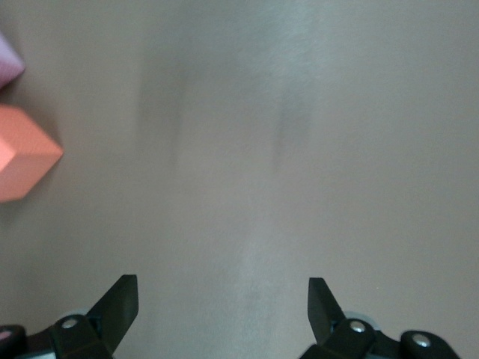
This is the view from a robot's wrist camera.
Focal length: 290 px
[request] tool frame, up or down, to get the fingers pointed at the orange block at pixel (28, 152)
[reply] It's up in the gripper's frame.
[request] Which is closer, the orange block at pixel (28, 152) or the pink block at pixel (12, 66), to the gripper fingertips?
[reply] The answer is the orange block.
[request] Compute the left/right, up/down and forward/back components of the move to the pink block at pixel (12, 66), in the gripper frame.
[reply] Shift 19.8 cm left, 15.8 cm up and 11.1 cm forward.
